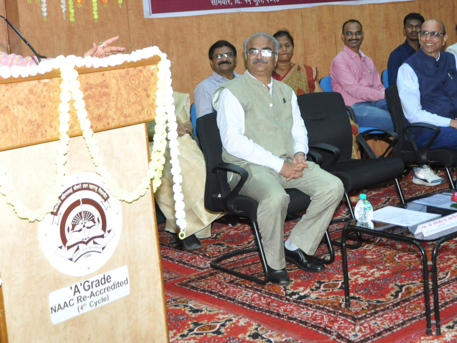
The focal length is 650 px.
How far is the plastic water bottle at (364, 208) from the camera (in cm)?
306.2
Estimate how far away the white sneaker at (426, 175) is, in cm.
548.8
